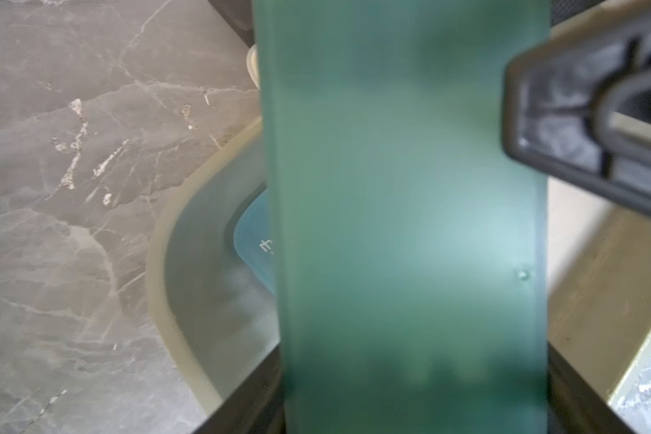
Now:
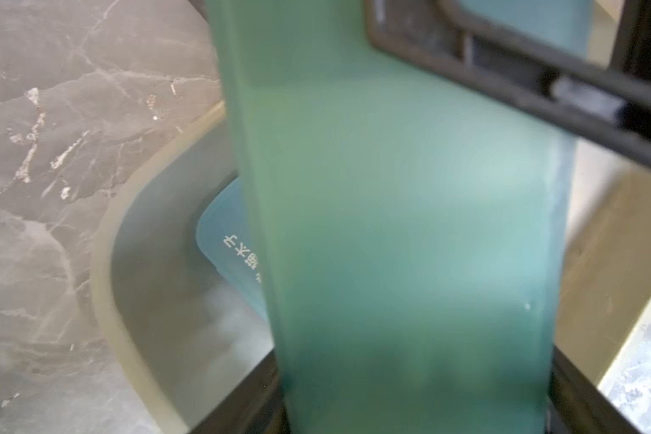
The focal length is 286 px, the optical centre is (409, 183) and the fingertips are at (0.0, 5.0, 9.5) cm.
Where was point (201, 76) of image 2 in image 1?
[232, 87]
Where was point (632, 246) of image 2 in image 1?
[646, 251]
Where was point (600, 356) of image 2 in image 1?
[618, 358]
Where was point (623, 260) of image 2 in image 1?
[638, 264]
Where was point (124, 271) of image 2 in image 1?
[175, 276]
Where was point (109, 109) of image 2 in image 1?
[147, 118]
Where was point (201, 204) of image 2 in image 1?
[238, 210]
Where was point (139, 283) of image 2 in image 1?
[188, 287]
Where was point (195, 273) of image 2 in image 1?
[232, 275]
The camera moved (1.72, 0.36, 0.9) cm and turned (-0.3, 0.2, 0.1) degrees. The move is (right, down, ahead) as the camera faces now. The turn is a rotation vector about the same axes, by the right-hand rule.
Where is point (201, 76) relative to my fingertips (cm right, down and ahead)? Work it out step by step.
Same point in image 1: (232, 87)
Lens distortion: small
Without the rotation = (232, 87) rotated by (0.3, -0.2, -0.1) degrees = (230, 85)
Disparity in x = 230 - 201 = 29 px
Pixels from centre = 230 - 409 = -179 px
Depth = (focal length · move right - pixels from centre · move ahead) / disparity = (286 · 1.72 - (-179) · 0.9) / 29 = (491.92 - (-161.1)) / 29 = 653.02 / 29 = 22.5 cm
Right of the camera ≈ -16.5 cm
Down from the camera ≈ -8.0 cm
From the fingertips = (right, down, depth) - fingertips = (-16.5, -8.0, 22.5) - (0.0, 5.0, 9.5) = (-16.5, -13.0, 13.0) cm
Would closing now pinch that exact spot? no
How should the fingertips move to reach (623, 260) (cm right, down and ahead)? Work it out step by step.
Same point in image 1: (638, 264)
Lens distortion: small
Without the rotation = (638, 264) rotated by (0.3, -0.2, -0.1) degrees = (636, 262)
Disparity in x = 636 - 623 = 13 px
Pixels from centre = 636 - 409 = 227 px
Depth = (focal length · move right - pixels from centre · move ahead) / disparity = (286 · 1.72 - 227 · 0.9) / 13 = (491.92 - 204.3) / 13 = 287.62 / 13 = 22.1 cm
Right of the camera ≈ 16.6 cm
Down from the camera ≈ 5.6 cm
From the fingertips = (right, down, depth) - fingertips = (16.6, 5.6, 22.1) - (0.0, 5.0, 9.5) = (16.6, 0.6, 12.6) cm
Would closing now pinch that exact spot? no
